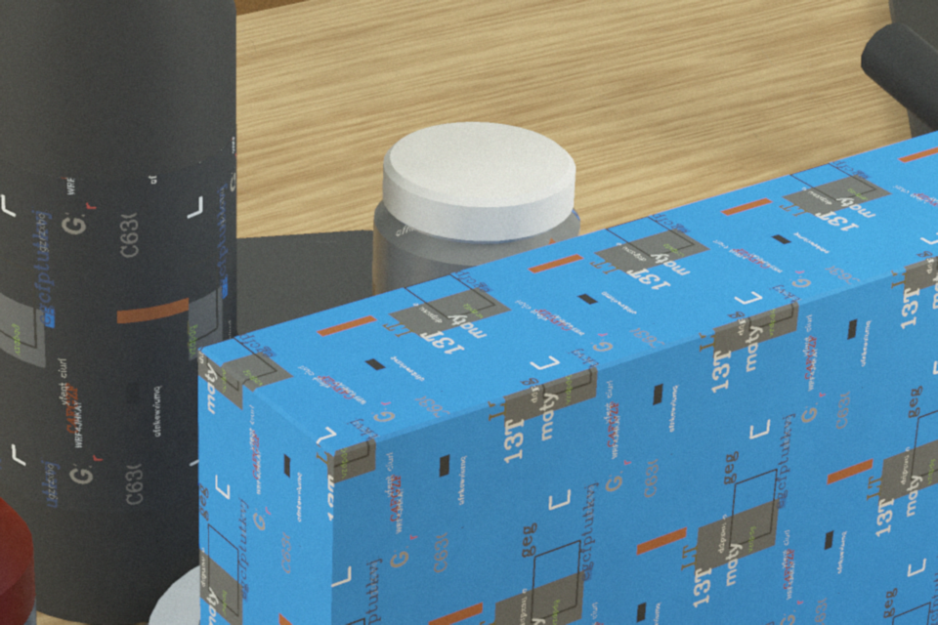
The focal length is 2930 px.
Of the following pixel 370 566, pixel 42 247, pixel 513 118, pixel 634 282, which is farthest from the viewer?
pixel 513 118

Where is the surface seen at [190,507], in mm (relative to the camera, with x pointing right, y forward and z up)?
(-84, 884, -59)

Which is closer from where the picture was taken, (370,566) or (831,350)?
(370,566)

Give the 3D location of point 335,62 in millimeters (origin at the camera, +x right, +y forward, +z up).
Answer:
(-59, 1284, 110)

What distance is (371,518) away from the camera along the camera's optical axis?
24.76 inches

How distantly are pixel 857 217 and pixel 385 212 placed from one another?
0.648 ft

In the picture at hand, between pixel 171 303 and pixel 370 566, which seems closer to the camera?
pixel 370 566

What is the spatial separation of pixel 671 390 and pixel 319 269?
434 millimetres

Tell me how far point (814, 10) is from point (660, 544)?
0.707m

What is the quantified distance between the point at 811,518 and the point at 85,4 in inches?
9.75

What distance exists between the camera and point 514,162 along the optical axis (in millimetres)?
875

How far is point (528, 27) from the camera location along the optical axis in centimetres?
132.7

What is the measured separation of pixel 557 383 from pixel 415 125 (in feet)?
1.938

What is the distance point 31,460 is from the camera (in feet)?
2.858

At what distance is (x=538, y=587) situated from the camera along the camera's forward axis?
2.197 feet

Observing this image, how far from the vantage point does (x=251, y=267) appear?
108.9 cm

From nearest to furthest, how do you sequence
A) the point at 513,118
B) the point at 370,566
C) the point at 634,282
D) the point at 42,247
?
the point at 370,566, the point at 634,282, the point at 42,247, the point at 513,118

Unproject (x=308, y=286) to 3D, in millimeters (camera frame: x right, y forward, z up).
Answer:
(-59, 1077, 10)

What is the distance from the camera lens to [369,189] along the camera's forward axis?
1.171 m

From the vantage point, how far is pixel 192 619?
2.799ft

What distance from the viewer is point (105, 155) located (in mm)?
818

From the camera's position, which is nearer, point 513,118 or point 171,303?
point 171,303

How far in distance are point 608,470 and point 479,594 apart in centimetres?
4.1
